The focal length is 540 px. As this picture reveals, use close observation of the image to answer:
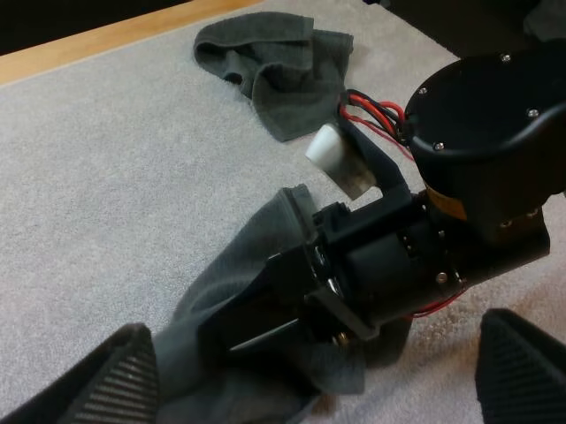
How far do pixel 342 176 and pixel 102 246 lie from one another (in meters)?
0.245

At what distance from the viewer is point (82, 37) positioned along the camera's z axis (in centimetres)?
62.9

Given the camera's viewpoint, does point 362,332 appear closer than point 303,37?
Yes

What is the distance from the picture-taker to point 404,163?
0.571m

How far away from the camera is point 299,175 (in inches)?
21.15

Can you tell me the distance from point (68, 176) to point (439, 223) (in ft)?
1.207

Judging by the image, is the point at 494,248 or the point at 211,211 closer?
the point at 494,248

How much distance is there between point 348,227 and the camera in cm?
26.2

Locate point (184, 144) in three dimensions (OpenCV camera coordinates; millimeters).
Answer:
(-111, -78, 542)

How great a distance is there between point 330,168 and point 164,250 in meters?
0.215

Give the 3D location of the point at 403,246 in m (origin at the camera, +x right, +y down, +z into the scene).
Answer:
(0.052, 0.012, 0.257)

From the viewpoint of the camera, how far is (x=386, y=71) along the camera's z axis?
26.86 inches

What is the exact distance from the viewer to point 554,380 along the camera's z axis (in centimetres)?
7.9

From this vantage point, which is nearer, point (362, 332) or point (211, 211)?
point (362, 332)

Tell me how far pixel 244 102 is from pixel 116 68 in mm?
147

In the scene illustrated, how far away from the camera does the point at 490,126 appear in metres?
0.183

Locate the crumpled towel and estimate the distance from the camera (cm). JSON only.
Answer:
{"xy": [270, 62], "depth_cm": 59.6}

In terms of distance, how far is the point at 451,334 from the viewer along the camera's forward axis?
44.4cm
